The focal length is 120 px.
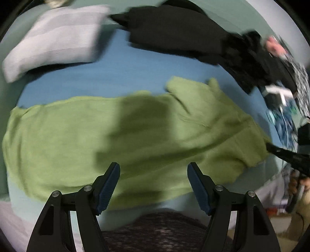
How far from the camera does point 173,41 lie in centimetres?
25.2

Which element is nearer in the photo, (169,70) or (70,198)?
(70,198)

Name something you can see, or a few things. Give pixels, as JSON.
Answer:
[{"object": "green garment", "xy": [135, 132]}, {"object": "black garment", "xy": [185, 32]}, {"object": "blue sheet", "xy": [120, 73]}]

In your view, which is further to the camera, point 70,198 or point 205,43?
point 205,43

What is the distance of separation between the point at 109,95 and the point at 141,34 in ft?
0.611

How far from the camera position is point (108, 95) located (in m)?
0.240

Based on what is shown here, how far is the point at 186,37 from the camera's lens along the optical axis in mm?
252

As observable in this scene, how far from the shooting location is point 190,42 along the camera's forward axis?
0.257 m

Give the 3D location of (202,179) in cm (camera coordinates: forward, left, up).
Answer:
(8.2, -3.8, -3.7)

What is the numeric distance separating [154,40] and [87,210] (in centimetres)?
34.6

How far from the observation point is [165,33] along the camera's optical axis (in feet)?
0.795

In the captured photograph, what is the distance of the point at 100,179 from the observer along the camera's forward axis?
0.081 metres

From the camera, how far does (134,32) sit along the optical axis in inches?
9.16

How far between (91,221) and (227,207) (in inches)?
3.08

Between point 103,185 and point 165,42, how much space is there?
13.03 inches

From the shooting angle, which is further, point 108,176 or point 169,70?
point 169,70

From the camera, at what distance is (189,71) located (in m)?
0.292

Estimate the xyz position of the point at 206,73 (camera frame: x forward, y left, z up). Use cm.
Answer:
(30.1, -15.6, 17.2)
